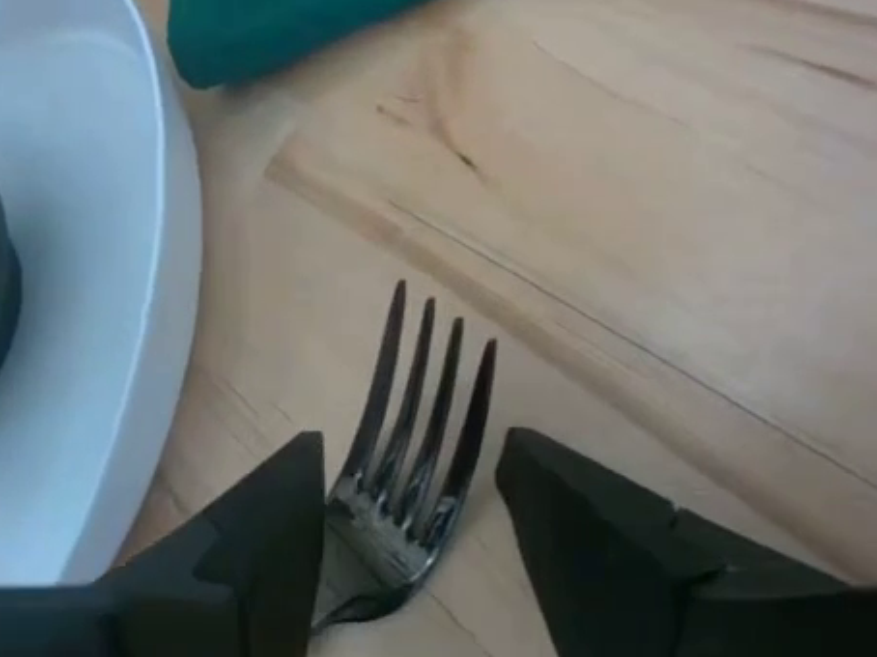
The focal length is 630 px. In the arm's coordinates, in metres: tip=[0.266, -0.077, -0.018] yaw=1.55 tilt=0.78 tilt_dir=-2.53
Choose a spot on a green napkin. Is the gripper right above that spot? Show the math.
Green napkin: at (238, 33)
Spot straight below the gripper: (426, 452)
Error right in the picture ≈ -0.043 m
Error up in the picture ≈ 0.100 m
Picture right, in the arm's axes = (cos(yaw), sin(yaw)) = (cos(1.55), sin(1.55)) = (0.021, 1.000)
Picture up, in the arm's axes = (-sin(yaw), cos(yaw)) = (-1.000, 0.021)
Move = error right * picture right + error up * picture up = -0.043 * (0.021, 1.000) + 0.100 * (-1.000, 0.021) = (-0.101, -0.041) m
Target = tip + move = (0.266, -0.077) + (-0.101, -0.041) = (0.165, -0.118) m
Length of the move = sqrt((-0.101)^2 + (-0.041)^2) = 0.109 m
Lined up (within 0.02 m)? 0.109 >= 0.02, so no
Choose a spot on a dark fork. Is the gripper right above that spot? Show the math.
Dark fork: at (389, 528)
Spot straight below the gripper: (426, 452)
Error right in the picture ≈ -0.008 m
Error up in the picture ≈ -0.013 m
Picture right, in the arm's axes = (cos(yaw), sin(yaw)) = (cos(1.55), sin(1.55)) = (0.021, 1.000)
Picture up, in the arm's axes = (-sin(yaw), cos(yaw)) = (-1.000, 0.021)
Move = error right * picture right + error up * picture up = -0.008 * (0.021, 1.000) + (-0.013) * (-1.000, 0.021) = (0.013, -0.008) m
Target = tip + move = (0.266, -0.077) + (0.013, -0.008) = (0.279, -0.085) m
Length of the move = sqrt(0.013^2 + (-0.008)^2) = 0.015 m
Lined up (within 0.02 m)? 0.015 < 0.02, so yes
